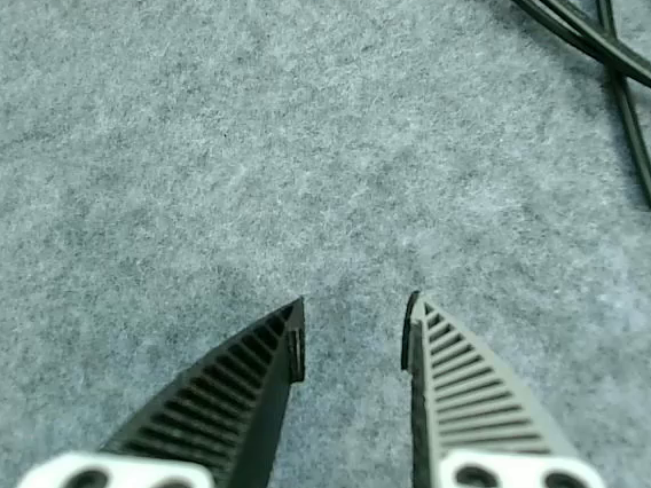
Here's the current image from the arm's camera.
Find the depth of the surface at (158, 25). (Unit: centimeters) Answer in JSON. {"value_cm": 19.8}
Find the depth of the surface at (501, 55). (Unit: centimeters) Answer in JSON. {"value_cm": 16.2}
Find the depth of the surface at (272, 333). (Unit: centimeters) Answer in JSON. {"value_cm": 11.6}
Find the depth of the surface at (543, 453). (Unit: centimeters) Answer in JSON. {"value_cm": 8.1}
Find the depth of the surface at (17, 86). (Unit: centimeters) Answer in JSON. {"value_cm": 20.7}
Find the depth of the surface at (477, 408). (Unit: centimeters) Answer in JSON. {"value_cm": 9.0}
